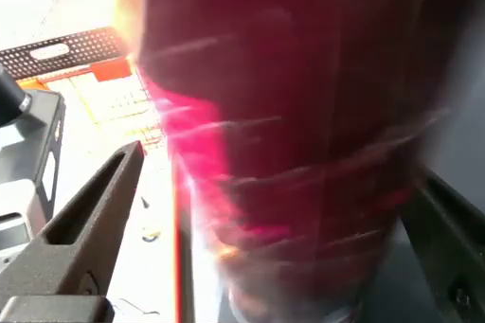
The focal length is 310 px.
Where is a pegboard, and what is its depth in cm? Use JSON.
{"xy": [90, 46], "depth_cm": 60.5}
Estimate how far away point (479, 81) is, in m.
0.256
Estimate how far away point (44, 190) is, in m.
0.392
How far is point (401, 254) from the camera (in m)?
0.172
